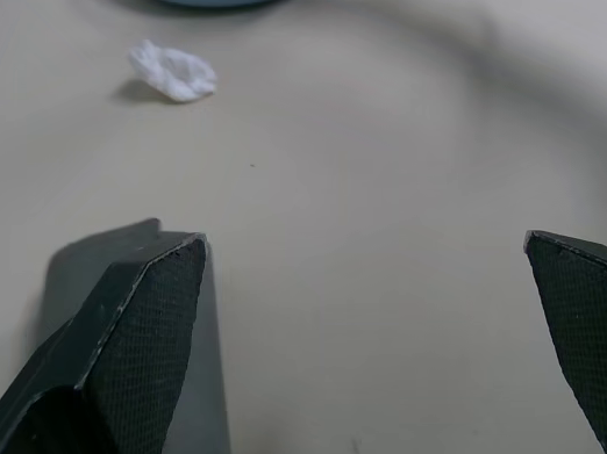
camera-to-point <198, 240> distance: 100 millimetres
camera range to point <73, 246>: 183 millimetres
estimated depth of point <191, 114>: 283 millimetres
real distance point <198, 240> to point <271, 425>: 94 millimetres
